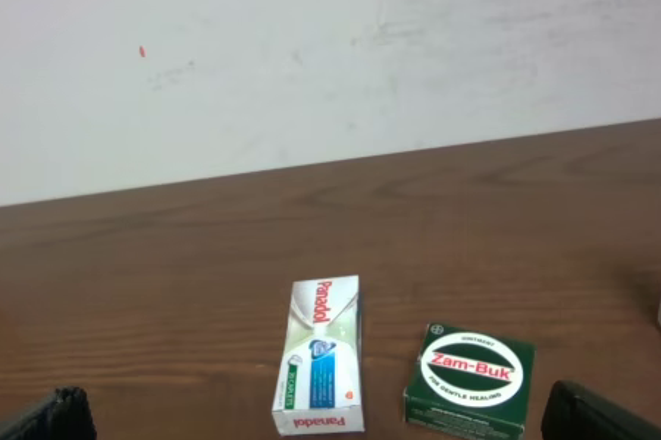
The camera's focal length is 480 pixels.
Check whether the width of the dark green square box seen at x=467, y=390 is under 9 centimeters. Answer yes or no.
yes
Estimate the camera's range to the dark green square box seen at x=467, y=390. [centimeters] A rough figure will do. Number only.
26
